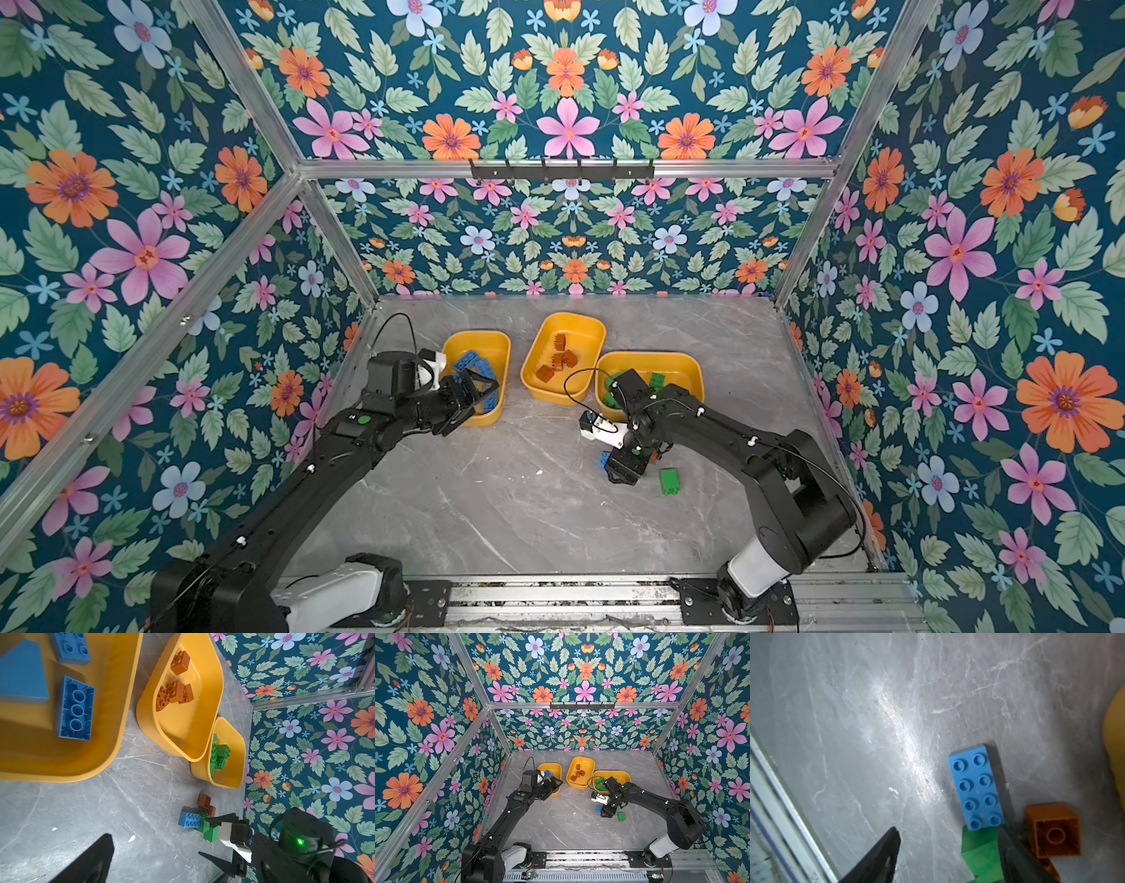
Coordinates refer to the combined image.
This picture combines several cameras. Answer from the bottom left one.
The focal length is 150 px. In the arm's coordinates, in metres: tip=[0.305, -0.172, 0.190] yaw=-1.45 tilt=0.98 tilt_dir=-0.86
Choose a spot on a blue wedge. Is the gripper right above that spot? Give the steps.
Blue wedge: pixel (15, 672)
Spot straight below the gripper: (81, 798)
Gap right in the image ≈ -0.063 m
Gap up in the image ≈ 0.122 m
Image right, in the arm's axes = (cos(yaw), sin(yaw)) = (cos(-1.45), sin(-1.45)) = (0.121, -0.993)
Image up, in the arm's axes = (-sin(yaw), cos(yaw)) = (0.993, 0.121)
Move = gap right × image right + gap up × image up = -0.063 × (0.121, -0.993) + 0.122 × (0.993, 0.121) = (0.114, 0.077) m
Target = tip + move = (0.305, -0.172) + (0.114, 0.077) = (0.419, -0.095) m
Length of the move = √(0.114² + 0.077²) = 0.138 m
Lined up (within 0.02 m)? 0.138 ≥ 0.02, so no
